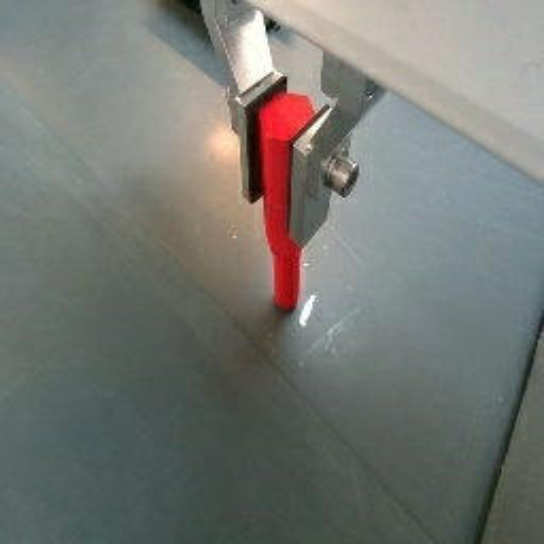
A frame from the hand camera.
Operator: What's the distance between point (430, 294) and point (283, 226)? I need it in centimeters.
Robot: 11.7 centimeters
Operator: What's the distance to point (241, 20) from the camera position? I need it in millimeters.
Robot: 121 millimeters
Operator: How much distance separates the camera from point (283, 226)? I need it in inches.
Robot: 6.0 inches
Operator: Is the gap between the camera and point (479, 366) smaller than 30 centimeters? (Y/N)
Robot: Y
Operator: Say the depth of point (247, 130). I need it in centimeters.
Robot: 13.2 centimeters
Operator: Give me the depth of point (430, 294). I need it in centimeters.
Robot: 21.1 centimeters
